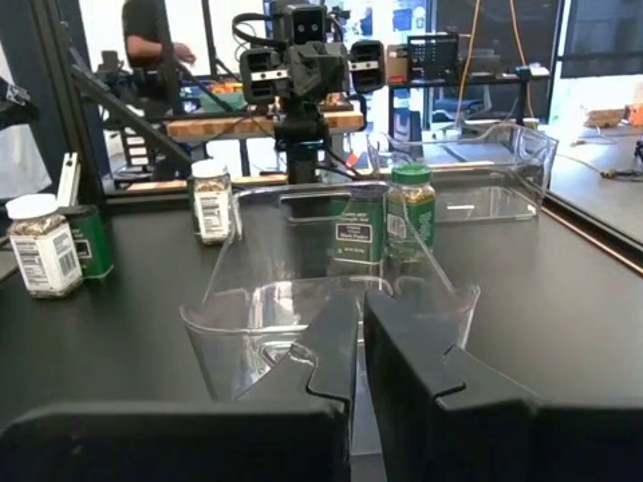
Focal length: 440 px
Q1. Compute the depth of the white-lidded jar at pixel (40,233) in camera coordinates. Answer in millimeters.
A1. It's roughly 374 millimeters from the lens.

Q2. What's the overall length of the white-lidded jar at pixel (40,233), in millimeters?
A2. 97 millimeters or so.

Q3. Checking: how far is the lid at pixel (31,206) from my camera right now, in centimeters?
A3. I'd say 37.6 centimeters.

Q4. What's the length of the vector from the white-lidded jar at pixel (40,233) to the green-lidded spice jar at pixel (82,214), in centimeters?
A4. Close to 4.2 centimeters.

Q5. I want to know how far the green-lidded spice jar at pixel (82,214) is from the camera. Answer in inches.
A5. 16.0 inches from the camera.

